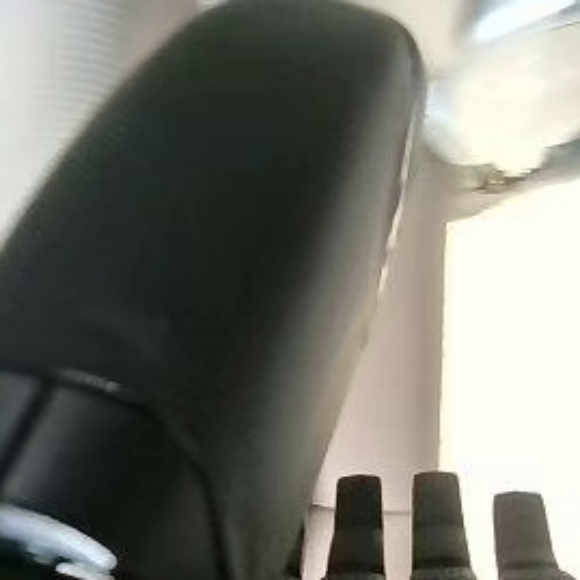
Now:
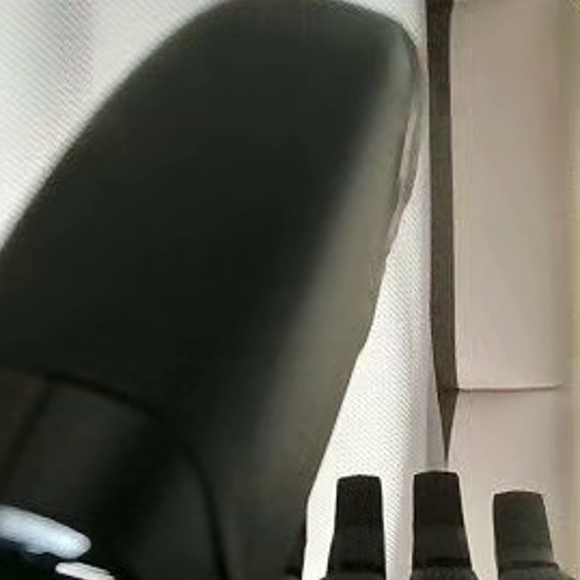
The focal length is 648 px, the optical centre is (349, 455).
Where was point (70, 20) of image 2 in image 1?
out of view
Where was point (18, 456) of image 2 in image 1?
on the gripper
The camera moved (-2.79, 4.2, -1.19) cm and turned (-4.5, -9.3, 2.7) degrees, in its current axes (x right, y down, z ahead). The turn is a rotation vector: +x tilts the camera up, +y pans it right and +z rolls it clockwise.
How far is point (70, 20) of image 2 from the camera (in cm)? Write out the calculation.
In image 1: out of view, so can't triangulate
Estimated depth: about 30.7 cm
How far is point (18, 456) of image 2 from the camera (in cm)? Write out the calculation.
In image 1: it moves with the camera, so can't triangulate
Estimated depth: about 5.0 cm
